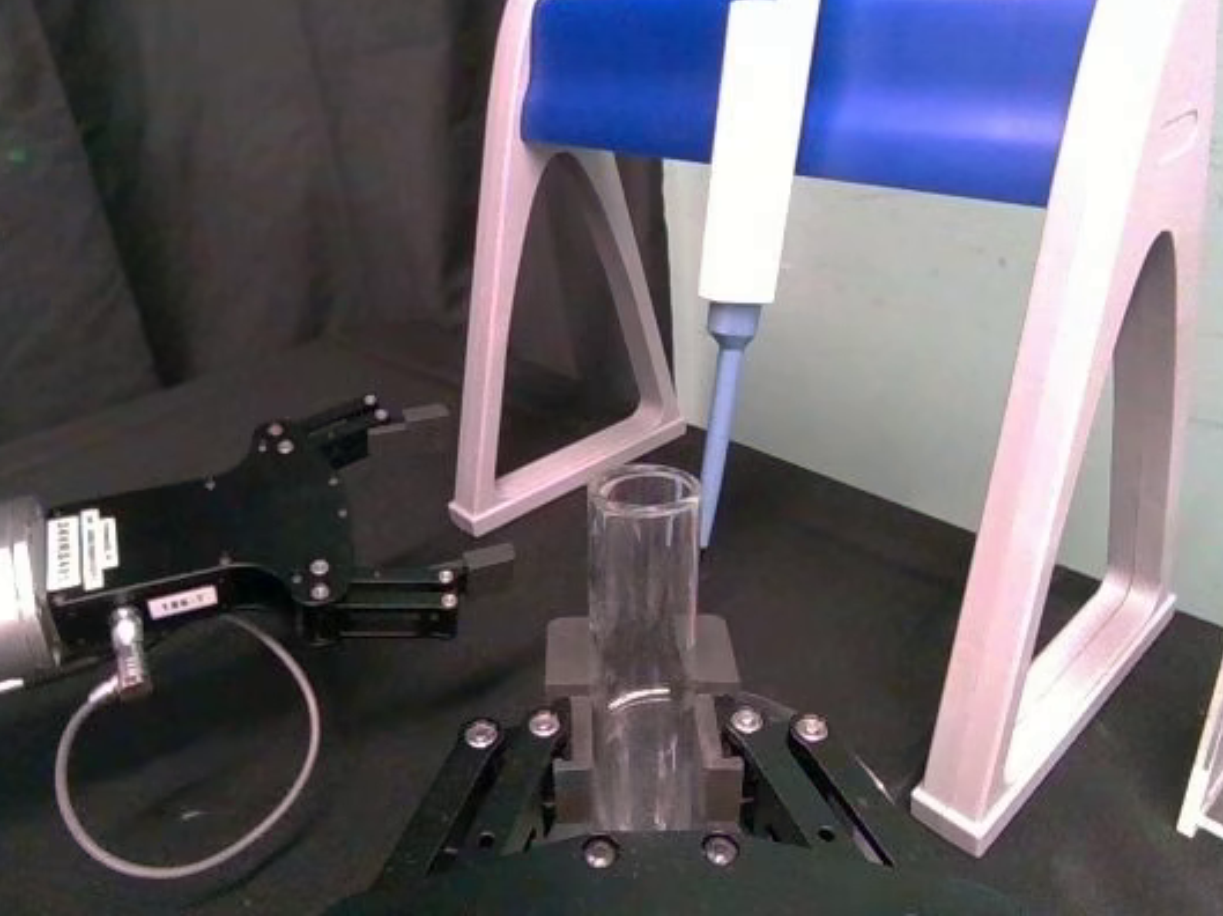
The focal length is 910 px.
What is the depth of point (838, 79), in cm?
30.9
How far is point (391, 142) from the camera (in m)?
0.761
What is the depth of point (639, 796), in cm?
14.5
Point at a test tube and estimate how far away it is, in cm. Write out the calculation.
Pixel: (657, 597)
Endpoints: (597, 647), (690, 647)
Apparent span = 690 − 597 = 93 px
True span ≈ 1.5 cm
Distance from the camera = focal length × true span / apparent span = 910 × 1.5 / 93 = 14.7 cm
